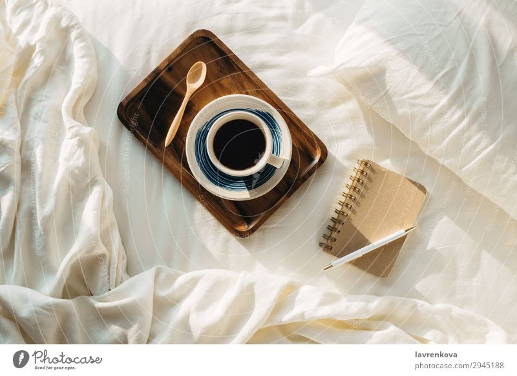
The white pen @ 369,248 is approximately 10 mm in width.
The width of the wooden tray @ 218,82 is 179 mm.
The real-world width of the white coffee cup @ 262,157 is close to 86 mm.
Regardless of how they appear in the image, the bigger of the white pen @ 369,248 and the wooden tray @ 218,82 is the wooden tray.
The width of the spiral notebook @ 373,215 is 106 mm.
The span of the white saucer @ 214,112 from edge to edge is 140 mm.
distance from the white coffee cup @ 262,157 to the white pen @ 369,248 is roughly 197 mm
